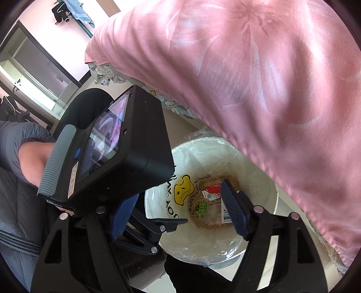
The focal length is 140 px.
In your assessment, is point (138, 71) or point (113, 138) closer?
point (113, 138)

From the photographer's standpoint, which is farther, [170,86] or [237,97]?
[170,86]

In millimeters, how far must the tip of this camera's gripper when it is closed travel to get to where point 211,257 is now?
150

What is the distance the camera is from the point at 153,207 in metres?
0.270

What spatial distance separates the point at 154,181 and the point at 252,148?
0.099 metres

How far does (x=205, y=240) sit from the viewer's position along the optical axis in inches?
10.78

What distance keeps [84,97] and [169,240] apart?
14.27 inches

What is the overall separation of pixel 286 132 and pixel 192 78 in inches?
3.45

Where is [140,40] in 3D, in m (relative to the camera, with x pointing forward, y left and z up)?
(0.123, 0.045, 0.127)

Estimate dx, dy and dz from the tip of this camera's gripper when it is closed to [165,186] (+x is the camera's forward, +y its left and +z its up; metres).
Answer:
(0.192, 0.035, -0.057)

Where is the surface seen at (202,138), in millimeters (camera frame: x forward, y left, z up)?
(266, -45, 17)

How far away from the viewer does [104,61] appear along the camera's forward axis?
0.369 m

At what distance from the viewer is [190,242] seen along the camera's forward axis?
0.256m

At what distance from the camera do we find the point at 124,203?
8.2 cm

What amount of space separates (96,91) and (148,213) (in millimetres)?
301

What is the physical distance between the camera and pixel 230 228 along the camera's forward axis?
34.4 centimetres

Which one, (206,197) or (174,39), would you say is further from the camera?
(206,197)

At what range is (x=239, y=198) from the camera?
9.0 cm

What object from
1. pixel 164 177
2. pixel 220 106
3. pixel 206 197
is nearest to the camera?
pixel 164 177

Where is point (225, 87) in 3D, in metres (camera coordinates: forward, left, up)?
(0.091, -0.034, 0.044)

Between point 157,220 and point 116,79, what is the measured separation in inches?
22.68

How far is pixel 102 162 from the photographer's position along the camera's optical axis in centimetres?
6.1

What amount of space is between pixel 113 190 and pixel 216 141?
8.89 inches

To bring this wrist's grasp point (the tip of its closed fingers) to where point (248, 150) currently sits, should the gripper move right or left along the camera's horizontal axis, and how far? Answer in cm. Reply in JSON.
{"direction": "right", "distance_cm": 6.8}

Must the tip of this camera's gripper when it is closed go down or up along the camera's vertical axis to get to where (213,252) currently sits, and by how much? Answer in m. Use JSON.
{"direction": "down", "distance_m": 0.136}

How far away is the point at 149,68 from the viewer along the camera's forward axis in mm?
158

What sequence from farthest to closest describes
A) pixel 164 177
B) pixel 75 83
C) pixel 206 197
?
pixel 75 83, pixel 206 197, pixel 164 177
